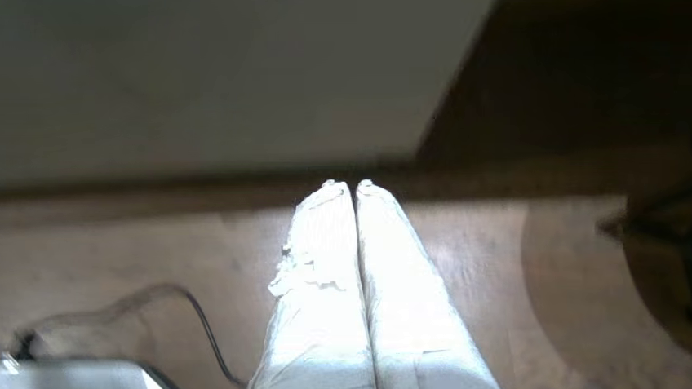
For my depth test, please say which of the point at (243, 330) and the point at (645, 175) is the farther object. Answer: The point at (645, 175).
For my depth test, please say which of the point at (497, 172) and the point at (168, 18) is the farther object. Answer: The point at (497, 172).
For this image, is the point at (493, 256) less than 130 cm away from the camera? Answer: Yes.
please estimate depth for the point at (202, 316)
(Unit: centimeters) Round it. Answer: 91 cm.
How much distance separates the camera from the point at (194, 302) in centimeters? Round it. Answer: 92 cm.
